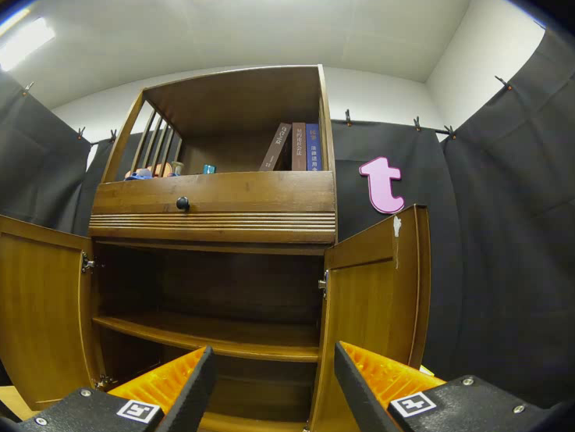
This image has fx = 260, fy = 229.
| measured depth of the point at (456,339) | 78.1cm. |
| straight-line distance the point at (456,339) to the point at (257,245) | 102.6cm. |
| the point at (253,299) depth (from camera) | 80.9cm. |
